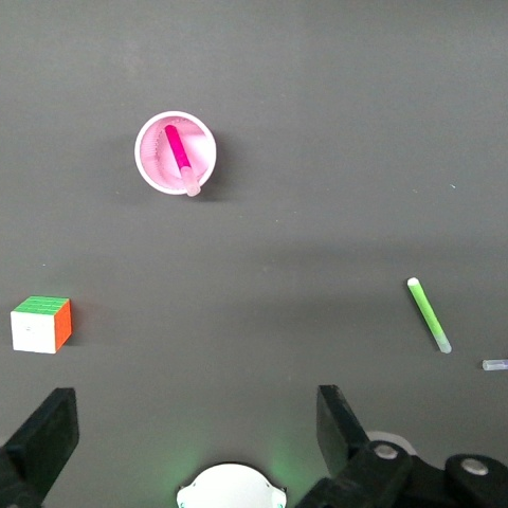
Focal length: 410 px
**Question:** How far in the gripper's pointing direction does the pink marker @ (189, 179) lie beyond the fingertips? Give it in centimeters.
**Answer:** 30.8 centimeters

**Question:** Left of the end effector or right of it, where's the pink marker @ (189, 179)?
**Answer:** left

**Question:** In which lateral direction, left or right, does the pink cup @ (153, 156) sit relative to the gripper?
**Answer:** left

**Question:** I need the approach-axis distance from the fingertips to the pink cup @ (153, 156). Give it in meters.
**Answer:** 0.361 meters

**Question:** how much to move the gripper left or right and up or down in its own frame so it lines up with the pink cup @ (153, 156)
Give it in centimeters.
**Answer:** left 7.8 centimeters and up 15.9 centimeters

